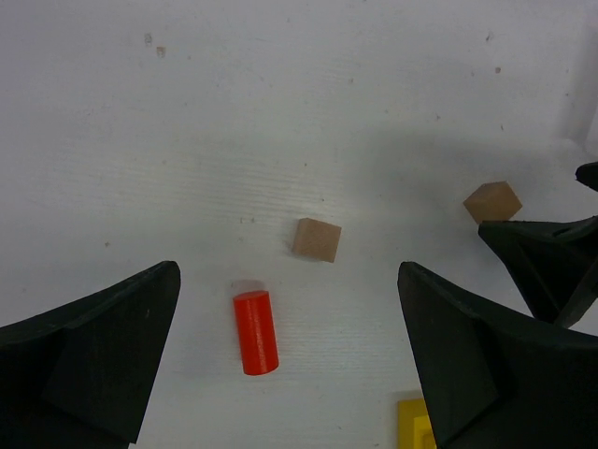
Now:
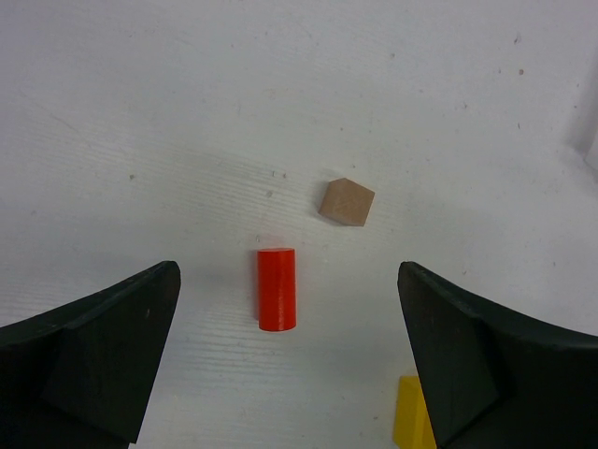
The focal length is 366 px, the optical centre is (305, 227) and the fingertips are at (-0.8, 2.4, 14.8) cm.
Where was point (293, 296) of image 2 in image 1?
[273, 337]
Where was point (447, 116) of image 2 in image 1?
[417, 131]
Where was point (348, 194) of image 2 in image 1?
[314, 233]
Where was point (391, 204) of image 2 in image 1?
[366, 231]
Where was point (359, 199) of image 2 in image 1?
[325, 237]
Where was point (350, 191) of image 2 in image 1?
[316, 230]
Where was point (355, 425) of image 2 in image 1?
out of view
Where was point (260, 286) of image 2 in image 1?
[237, 333]
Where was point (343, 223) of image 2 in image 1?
[314, 261]
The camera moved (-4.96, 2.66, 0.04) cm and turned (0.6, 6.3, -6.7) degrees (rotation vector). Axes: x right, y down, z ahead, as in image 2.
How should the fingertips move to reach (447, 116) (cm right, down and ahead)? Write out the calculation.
Same point in image 1: (417, 131)
Lens distortion: small
Corrected for the turn = (417, 131) rotated by (-0.6, -6.3, 6.7) degrees = (384, 149)
Disparity in x = 384 − 447 = -63 px
Pixels from centre = 384 − 305 = 79 px
Depth = (focal length × move right − pixels from centre × move ahead) ÷ disparity = (366 × (-4.96) − 79 × 0.04) ÷ (-63) = (-1815.36 − 3.16) ÷ (-63) = -1818.52 ÷ (-63) = 28.9 cm
Right of the camera = (x − centre x) × depth ÷ focal length = (447 − 305) × 28.9 ÷ 366 = 11.2 cm
Down from the camera = (y − centre y) × depth ÷ focal length = (116 − 227) × 28.9 ÷ 366 = -8.8 cm
Offset = (right, down, depth) − fingertips = (11.2, -8.8, 28.9) − (-0.8, 2.4, 14.8) = (12.0, -11.2, 14.1) cm
Is that point where the fingertips would close? no
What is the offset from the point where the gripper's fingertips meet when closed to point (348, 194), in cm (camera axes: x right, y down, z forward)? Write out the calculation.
Same point in image 1: (314, 233)
Lens distortion: small
Corrected for the turn = (314, 233) rotated by (-0.6, -6.3, 6.7) degrees = (273, 236)
Disparity in x = 273 − 348 = -75 px
Pixels from centre = 273 − 305 = -32 px
Depth = (focal length × move right − pixels from centre × move ahead) ÷ disparity = (366 × (-4.96) − (-32) × 0.04) ÷ (-75) = (-1815.36 − (-1.28)) ÷ (-75) = -1814.08 ÷ (-75) = 24.2 cm
Right of the camera = (x − centre x) × depth ÷ focal length = (348 − 305) × 24.2 ÷ 366 = 2.8 cm
Down from the camera = (y − centre y) × depth ÷ focal length = (194 − 227) × 24.2 ÷ 366 = -2.2 cm
Offset = (right, down, depth) − fingertips = (2.8, -2.2, 24.2) − (-0.8, 2.4, 14.8) = (3.6, -4.6, 9.4) cm
Is that point where the fingertips would close? no
